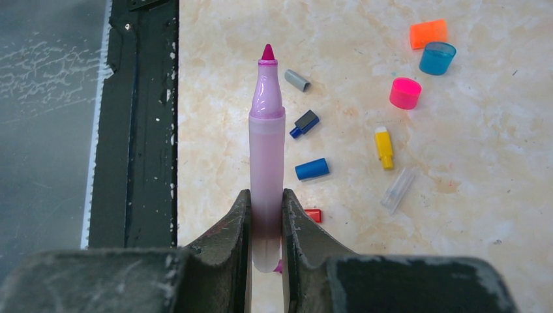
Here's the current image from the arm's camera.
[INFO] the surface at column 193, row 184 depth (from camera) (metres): 0.325
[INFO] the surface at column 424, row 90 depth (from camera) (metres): 0.280
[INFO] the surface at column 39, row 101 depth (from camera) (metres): 0.432
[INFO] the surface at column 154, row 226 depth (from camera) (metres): 0.322
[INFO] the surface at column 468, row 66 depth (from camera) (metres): 0.274
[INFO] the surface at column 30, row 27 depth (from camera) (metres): 0.492
